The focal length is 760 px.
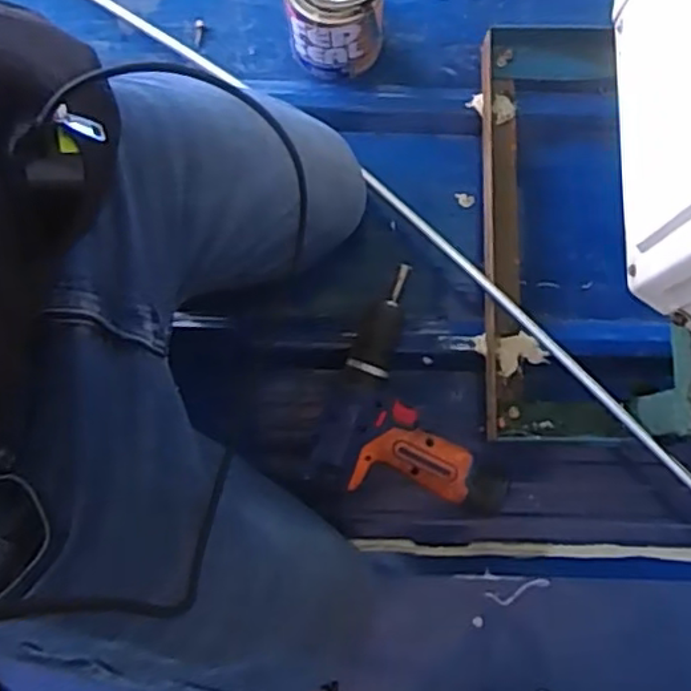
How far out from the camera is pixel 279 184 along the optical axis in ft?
2.185

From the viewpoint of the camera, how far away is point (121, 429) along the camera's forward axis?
21.26 inches

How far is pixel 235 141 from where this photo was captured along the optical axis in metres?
0.628

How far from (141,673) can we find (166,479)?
138 mm

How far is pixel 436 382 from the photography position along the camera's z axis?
805mm

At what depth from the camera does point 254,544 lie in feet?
1.844

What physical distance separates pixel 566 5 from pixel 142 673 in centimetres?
80.5

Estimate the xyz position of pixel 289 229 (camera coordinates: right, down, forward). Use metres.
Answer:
(-0.052, -0.109, 0.704)

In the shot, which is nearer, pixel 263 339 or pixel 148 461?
pixel 148 461

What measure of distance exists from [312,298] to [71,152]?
391mm

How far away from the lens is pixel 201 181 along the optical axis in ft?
1.977

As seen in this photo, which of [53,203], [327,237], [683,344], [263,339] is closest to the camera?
[53,203]

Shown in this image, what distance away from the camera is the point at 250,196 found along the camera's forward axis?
634mm

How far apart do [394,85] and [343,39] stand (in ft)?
0.335

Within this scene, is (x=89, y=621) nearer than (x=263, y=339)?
Yes

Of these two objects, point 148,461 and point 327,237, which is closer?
point 148,461

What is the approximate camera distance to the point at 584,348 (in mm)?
806

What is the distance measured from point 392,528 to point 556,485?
17.8 centimetres

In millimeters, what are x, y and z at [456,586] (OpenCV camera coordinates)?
(110, 238, 758)

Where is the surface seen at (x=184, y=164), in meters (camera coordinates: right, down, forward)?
(-0.127, -0.143, 0.597)

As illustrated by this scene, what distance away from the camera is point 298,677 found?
2.102 feet

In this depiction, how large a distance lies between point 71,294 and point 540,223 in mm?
521

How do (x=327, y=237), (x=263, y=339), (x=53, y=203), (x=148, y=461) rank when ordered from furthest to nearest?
(x=263, y=339), (x=327, y=237), (x=148, y=461), (x=53, y=203)
